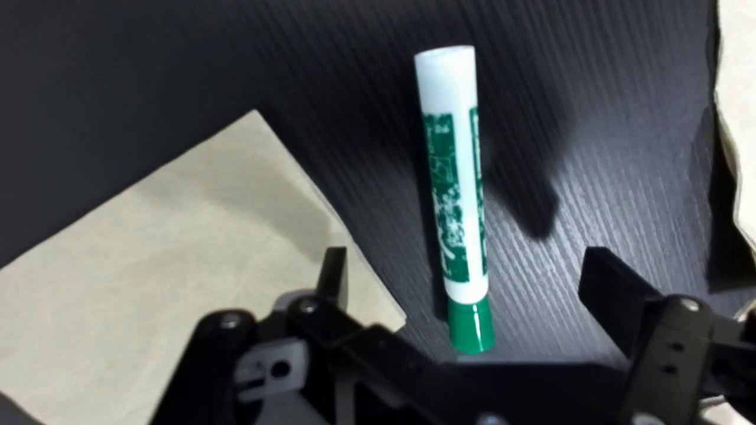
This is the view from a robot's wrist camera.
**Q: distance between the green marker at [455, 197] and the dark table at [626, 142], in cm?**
About 7.0 centimeters.

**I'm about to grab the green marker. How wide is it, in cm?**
About 1.7 centimeters.

